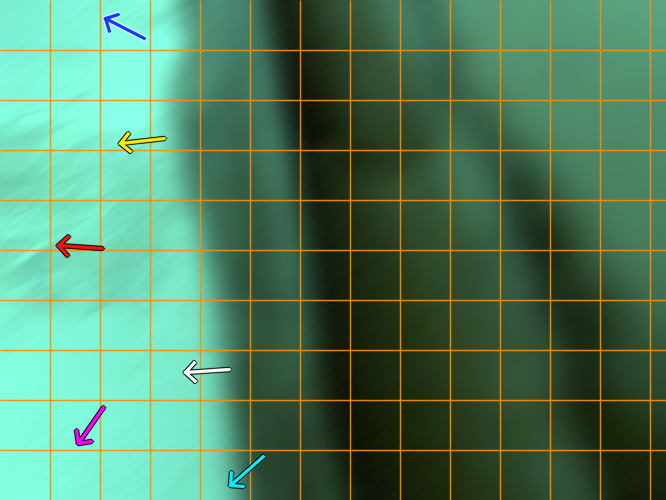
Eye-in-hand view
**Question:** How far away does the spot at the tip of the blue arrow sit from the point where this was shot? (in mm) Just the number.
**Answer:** 279

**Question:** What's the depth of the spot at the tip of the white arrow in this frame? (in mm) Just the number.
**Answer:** 182

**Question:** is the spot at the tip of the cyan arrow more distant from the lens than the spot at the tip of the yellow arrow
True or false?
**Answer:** False.

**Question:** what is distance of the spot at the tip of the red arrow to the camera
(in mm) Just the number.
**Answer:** 207

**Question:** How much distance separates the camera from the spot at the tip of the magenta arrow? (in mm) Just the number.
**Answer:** 167

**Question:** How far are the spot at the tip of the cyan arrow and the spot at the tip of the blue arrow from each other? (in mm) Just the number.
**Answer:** 205

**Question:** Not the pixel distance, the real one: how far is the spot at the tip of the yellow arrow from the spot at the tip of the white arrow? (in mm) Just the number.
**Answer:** 96

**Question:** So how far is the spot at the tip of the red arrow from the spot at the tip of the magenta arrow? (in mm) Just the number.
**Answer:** 69

